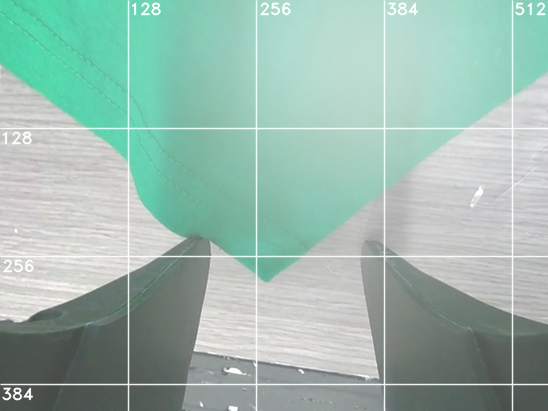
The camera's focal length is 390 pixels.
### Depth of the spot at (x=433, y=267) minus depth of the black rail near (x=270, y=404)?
roughly -51 mm

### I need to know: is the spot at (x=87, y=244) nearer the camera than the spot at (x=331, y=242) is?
no

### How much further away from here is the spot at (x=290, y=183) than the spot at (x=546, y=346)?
roughly 96 mm

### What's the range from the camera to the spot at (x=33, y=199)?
roughly 170 mm

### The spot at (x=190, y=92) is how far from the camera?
roughly 131 mm

